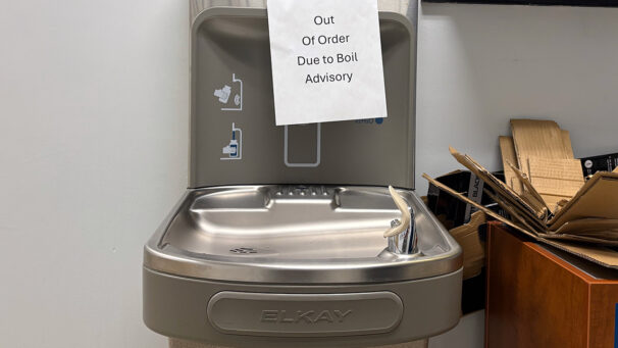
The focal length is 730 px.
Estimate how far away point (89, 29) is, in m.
1.502
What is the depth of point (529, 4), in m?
1.519
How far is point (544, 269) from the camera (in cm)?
116.4
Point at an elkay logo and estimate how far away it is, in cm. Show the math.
Location: (304, 316)
Opposite edges: (262, 316), (351, 313)
Size in pixels = √((351 − 262)² + (316 − 313)²) = 89 px
Physical size ≈ 12.5 cm
Distance from the camera = focal length × physical size / size in pixels = 730 × 12.5 / 89 = 102.5 cm
